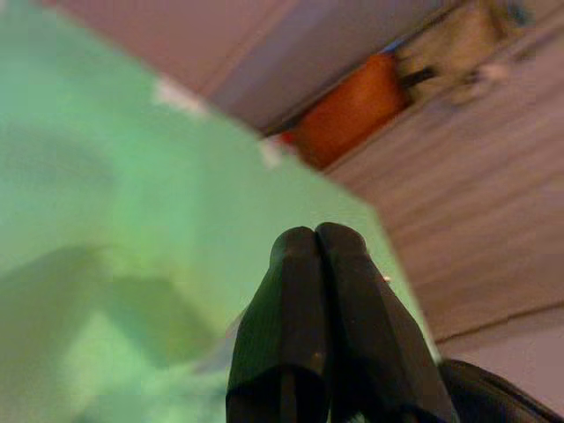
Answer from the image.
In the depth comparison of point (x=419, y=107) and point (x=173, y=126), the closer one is point (x=173, y=126).
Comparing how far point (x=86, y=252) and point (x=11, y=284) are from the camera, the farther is point (x=86, y=252).
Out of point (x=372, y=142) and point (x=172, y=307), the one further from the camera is point (x=372, y=142).
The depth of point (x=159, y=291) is 17.7 cm.
